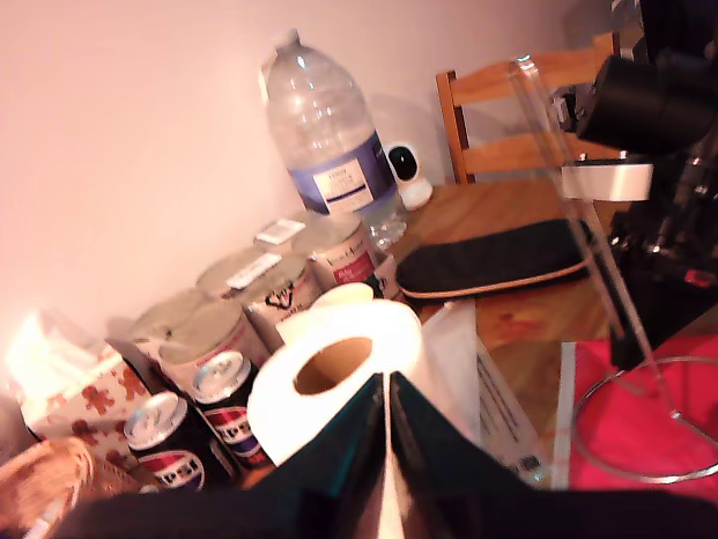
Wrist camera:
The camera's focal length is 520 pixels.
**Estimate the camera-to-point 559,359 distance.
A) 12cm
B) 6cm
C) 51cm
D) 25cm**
C

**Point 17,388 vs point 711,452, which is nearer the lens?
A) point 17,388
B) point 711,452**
B

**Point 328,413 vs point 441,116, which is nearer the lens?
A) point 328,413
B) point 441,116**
A

